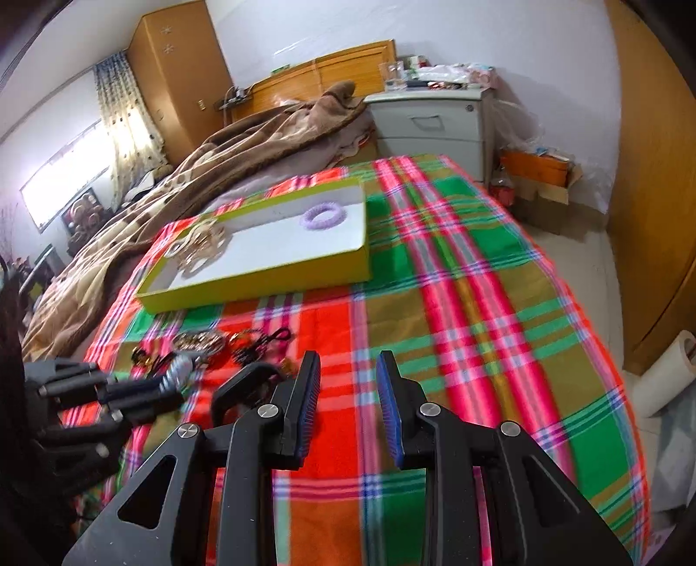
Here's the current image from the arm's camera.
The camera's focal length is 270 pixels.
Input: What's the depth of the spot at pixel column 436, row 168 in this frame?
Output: 0.347 m
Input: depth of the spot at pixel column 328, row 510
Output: 0.107 m
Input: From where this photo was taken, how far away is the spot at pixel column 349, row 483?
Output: 0.117 m
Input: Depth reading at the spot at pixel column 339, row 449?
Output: 0.134 m
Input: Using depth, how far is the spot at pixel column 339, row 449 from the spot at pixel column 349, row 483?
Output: 0.022 m
